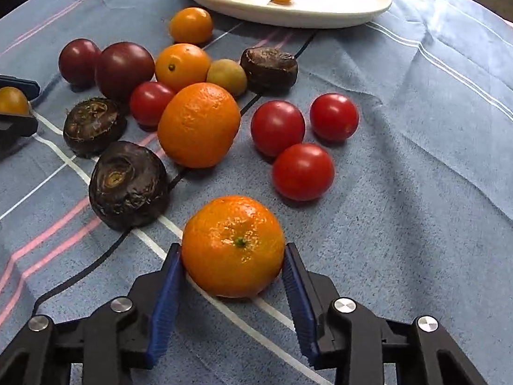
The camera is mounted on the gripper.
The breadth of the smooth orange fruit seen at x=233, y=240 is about 0.040 m.
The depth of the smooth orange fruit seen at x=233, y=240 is 0.102 m.
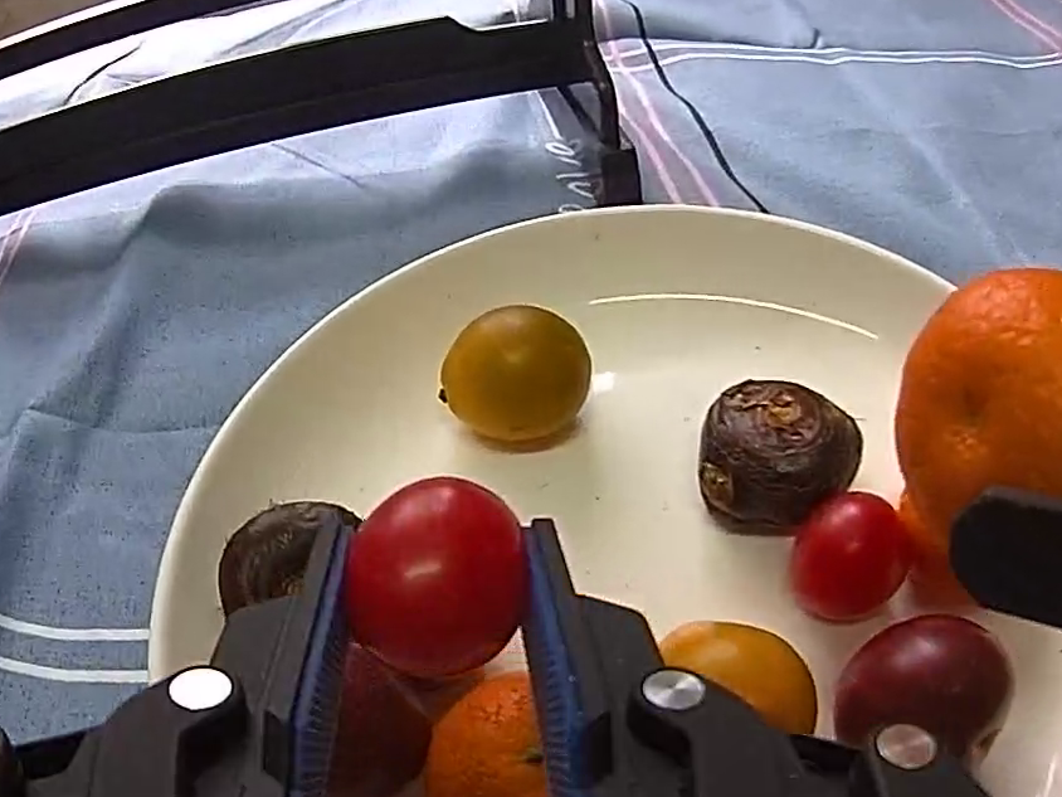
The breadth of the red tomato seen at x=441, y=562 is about 0.026 m.
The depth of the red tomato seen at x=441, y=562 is 0.104 m.
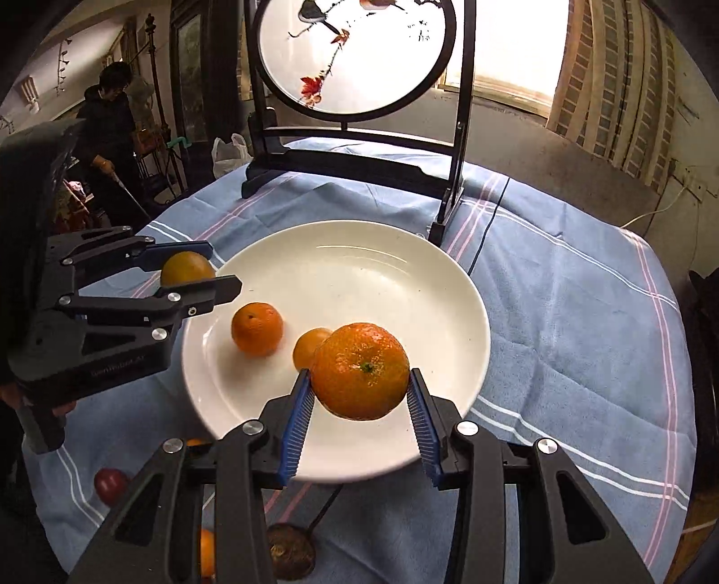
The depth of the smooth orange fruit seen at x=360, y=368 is 0.102 m.
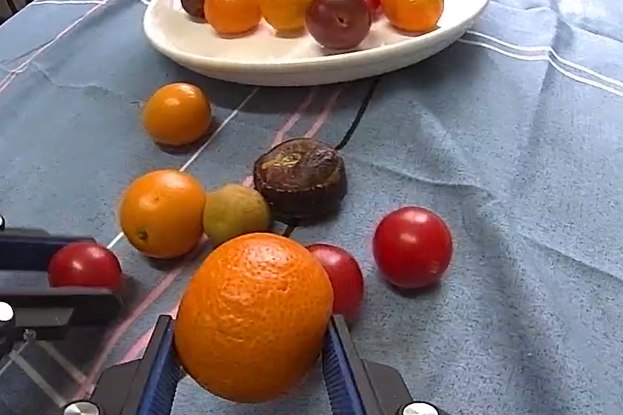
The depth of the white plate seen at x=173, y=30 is 0.325 m.
